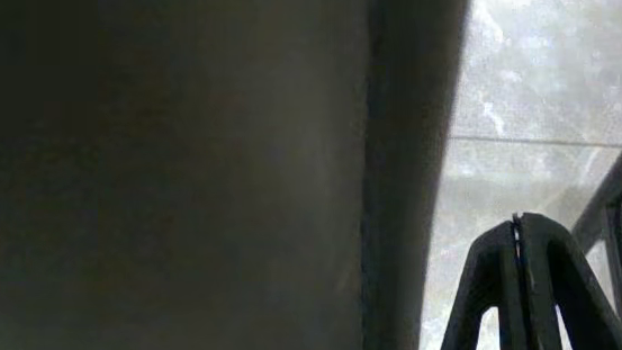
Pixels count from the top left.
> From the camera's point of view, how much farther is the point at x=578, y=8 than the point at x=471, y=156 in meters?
Roughly 0.198 m.
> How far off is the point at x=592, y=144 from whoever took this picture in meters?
Roughly 0.973 m.
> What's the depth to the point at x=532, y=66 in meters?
Roughly 1.076 m.
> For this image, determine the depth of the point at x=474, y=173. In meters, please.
Roughly 0.945 m.
